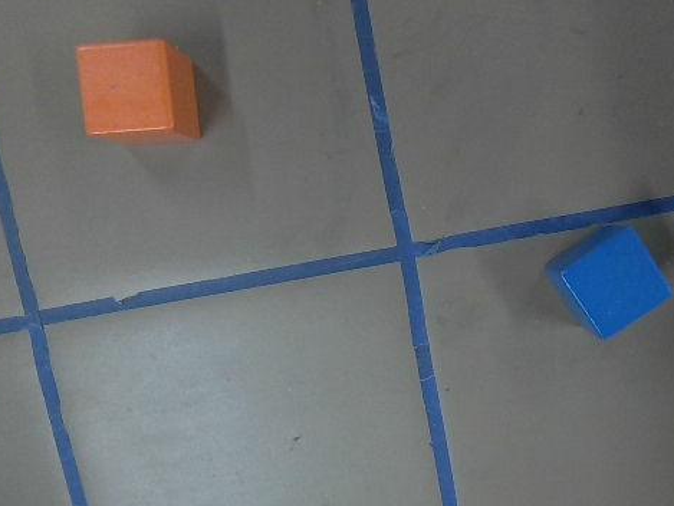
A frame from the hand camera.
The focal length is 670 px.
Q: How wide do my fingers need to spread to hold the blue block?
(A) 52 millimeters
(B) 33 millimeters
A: (A) 52 millimeters
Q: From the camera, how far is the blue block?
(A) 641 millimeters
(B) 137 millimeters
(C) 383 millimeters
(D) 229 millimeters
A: (C) 383 millimeters
